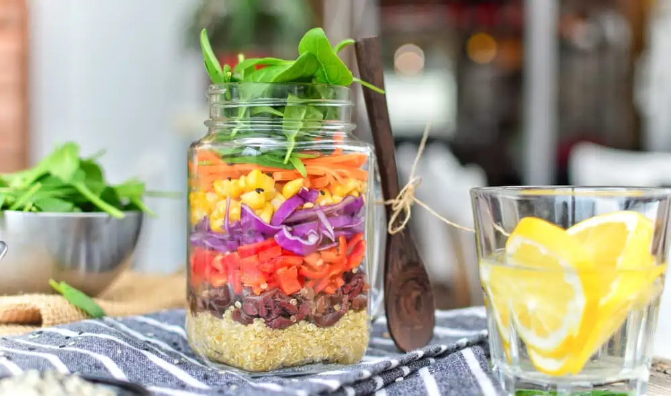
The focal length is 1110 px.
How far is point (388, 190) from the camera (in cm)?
53.8
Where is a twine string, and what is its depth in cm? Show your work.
Position in the image: (412, 199)
Edges: (402, 188), (508, 235)
Span in pixels = √((508 − 402)² + (235 − 188)²) = 116 px
Actual span ≈ 5.6 cm
Distance from the camera = focal length × actual span / span in pixels = 1110 × 5.6 / 116 = 53.6 cm
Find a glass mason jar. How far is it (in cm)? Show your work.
Position in the image: (281, 230)
Edges: (279, 371), (281, 85)
Span in pixels = √((281 − 279)² + (371 − 85)²) = 286 px
Actual span ≈ 12.2 cm
Distance from the camera = focal length × actual span / span in pixels = 1110 × 12.2 / 286 = 47.3 cm
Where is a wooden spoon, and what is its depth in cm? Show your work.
Position in the image: (400, 244)
Edges: (365, 40), (414, 349)
Span in pixels = √((414 − 365)² + (349 − 40)²) = 313 px
Actual span ≈ 15.1 cm
Distance from the camera = focal length × actual span / span in pixels = 1110 × 15.1 / 313 = 53.5 cm
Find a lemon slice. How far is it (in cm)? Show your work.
Position in the image: (616, 273)
Edges: (579, 370), (629, 212)
Span in pixels = √((629 − 579)² + (370 − 212)²) = 166 px
Actual span ≈ 6.4 cm
Distance from the camera = focal length × actual span / span in pixels = 1110 × 6.4 / 166 = 42.8 cm
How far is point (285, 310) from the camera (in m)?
0.47
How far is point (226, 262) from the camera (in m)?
0.47
